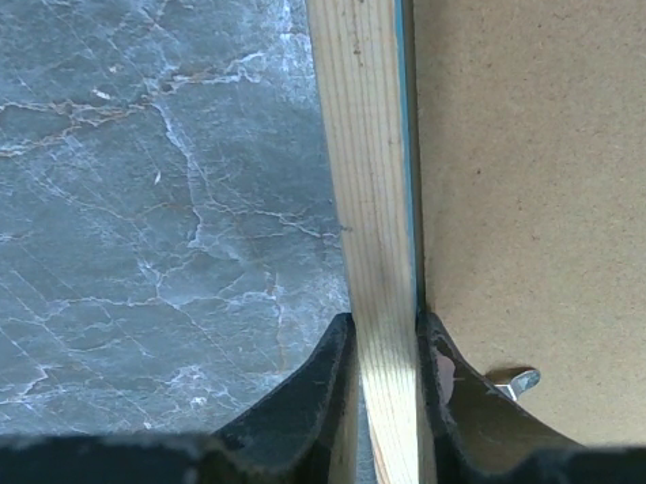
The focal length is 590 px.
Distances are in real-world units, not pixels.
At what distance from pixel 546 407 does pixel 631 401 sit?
2.5cm

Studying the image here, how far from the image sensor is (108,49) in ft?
0.409

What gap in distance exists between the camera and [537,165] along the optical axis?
122 mm

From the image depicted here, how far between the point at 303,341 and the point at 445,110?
0.084 metres

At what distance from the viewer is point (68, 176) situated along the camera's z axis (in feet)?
0.482

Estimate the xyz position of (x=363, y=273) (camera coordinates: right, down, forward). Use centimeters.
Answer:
(1.0, 0.8, 14.1)

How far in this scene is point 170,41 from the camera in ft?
0.400

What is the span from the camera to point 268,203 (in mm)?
143

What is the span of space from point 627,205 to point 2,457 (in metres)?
0.126

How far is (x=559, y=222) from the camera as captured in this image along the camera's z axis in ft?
0.427

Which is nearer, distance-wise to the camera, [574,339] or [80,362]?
[574,339]

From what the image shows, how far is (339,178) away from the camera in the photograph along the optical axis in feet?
0.416

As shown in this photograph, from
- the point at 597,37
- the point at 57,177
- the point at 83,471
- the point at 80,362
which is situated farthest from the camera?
the point at 80,362

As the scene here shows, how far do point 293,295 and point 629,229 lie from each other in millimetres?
87

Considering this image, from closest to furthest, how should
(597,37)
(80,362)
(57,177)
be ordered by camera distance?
1. (597,37)
2. (57,177)
3. (80,362)

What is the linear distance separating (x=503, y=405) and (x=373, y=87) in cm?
6.4

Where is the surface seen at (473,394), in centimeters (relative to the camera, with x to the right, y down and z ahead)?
(2.3, 2.4, 8.9)

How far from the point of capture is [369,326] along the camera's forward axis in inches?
5.88

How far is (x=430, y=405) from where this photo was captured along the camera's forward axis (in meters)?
0.086

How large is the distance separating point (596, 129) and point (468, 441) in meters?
0.076

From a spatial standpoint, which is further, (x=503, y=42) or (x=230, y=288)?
(x=230, y=288)

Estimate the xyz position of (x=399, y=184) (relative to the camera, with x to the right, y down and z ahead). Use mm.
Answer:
(17, -12, 126)
